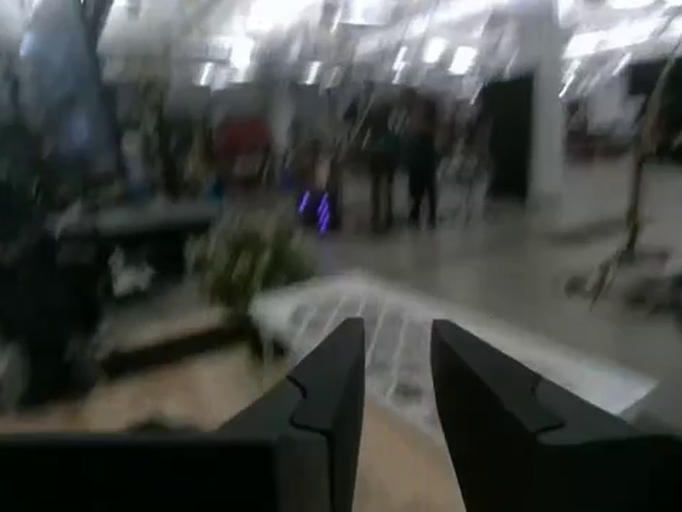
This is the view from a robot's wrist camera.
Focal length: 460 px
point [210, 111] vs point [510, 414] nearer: Point [510, 414].
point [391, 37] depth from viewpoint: 446 cm.
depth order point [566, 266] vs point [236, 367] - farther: Point [566, 266].
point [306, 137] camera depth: 435 cm.
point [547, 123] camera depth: 483 cm.
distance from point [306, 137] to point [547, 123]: 259 cm.
